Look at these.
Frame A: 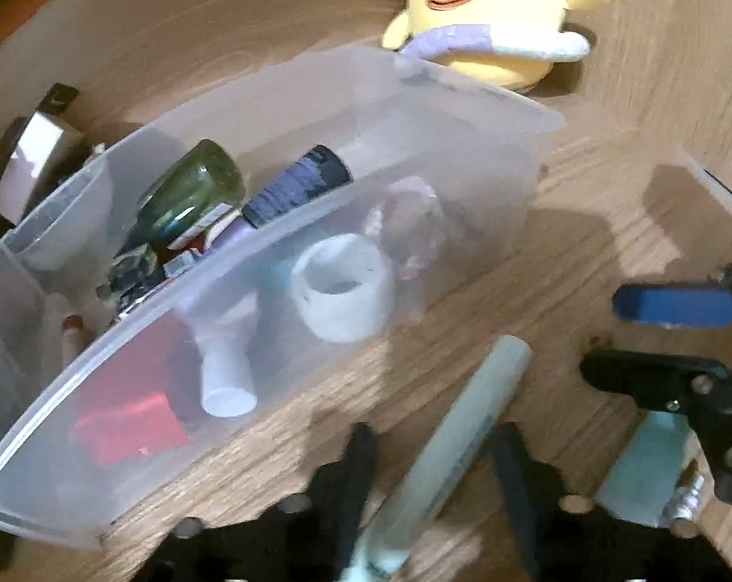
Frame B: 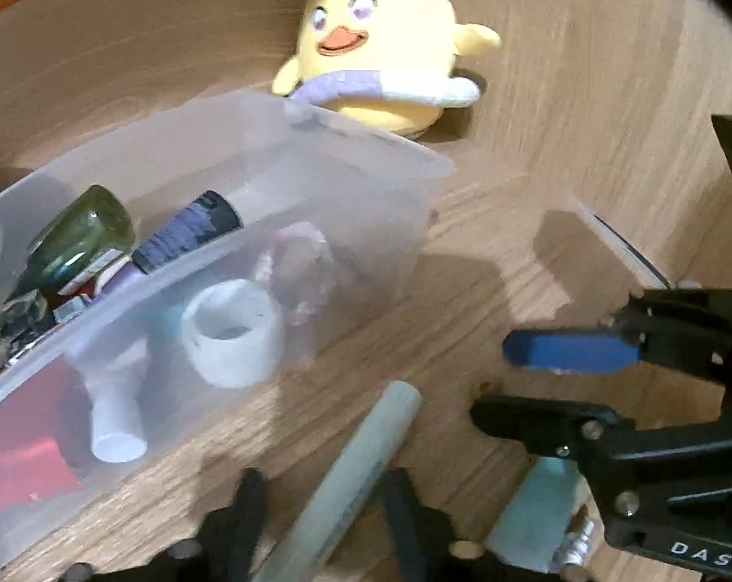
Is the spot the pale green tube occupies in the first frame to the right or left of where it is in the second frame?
right
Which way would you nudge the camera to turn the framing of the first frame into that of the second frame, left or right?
right
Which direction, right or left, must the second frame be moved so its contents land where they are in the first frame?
right
